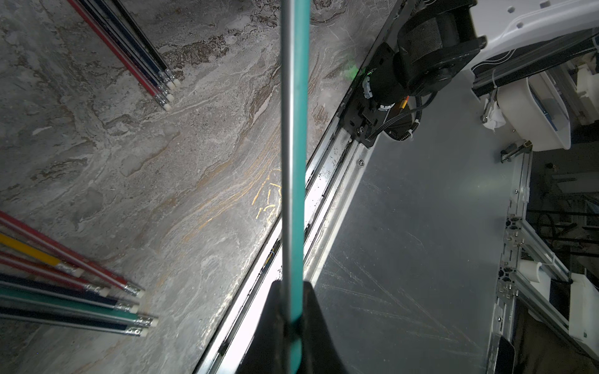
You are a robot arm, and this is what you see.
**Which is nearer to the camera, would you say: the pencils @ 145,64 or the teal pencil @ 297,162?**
teal pencil

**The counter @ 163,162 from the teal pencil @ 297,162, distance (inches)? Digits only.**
8.9

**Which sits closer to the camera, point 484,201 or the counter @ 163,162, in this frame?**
counter @ 163,162

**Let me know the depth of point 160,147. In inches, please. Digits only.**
9.1

